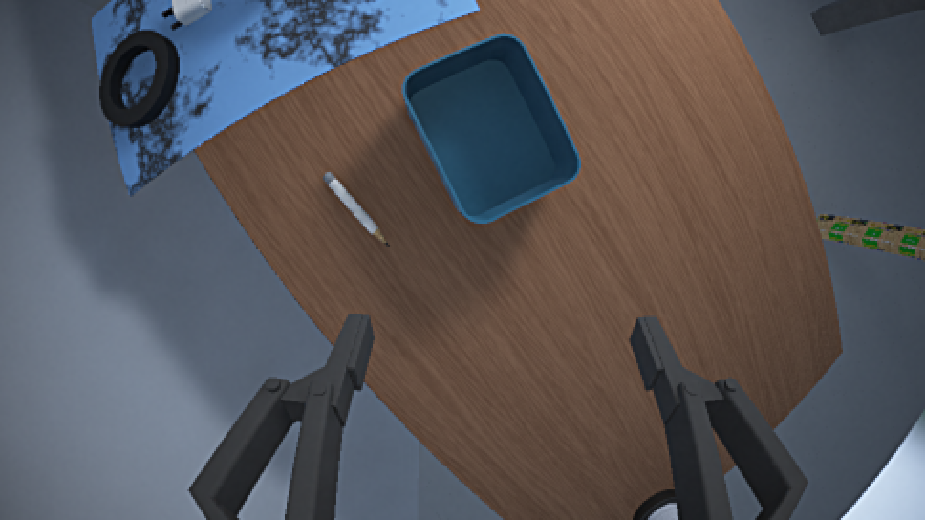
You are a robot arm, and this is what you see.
> Please estimate how far the bin at (490, 127) lies ahead of the gripper tips along its pointing axis.
approximately 29.1 cm
> How far would my fingertips travel in a straight line to get to the pen at (354, 207)?
approximately 28.0 cm
> How far is the spot at pixel (646, 56) displaced sideways from the gripper fingers?
right: 18.0 cm
> distance gripper fingertips→the spot at pixel (494, 81)?
approximately 31.3 cm
> Would the gripper have to move left or right to meet the spot at pixel (272, 188)?
left
> What is the projected distance from the fingertips to the spot at pixel (646, 56) along the approach direction?
approximately 35.7 cm
